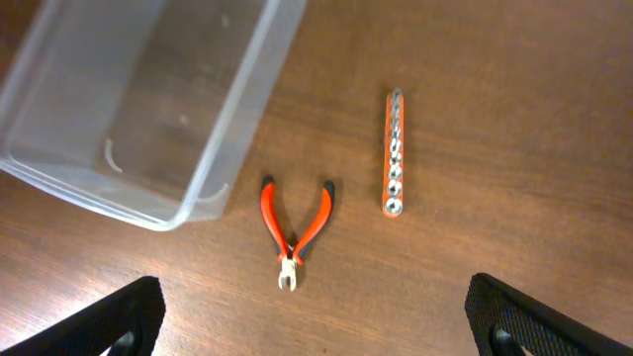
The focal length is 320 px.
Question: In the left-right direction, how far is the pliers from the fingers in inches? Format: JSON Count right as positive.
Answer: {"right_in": -1.0}

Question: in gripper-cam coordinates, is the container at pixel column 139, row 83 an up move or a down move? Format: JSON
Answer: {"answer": "up"}

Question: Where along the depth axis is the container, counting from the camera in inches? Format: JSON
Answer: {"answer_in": 14.0}

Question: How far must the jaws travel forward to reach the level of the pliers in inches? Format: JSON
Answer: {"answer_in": 6.7}

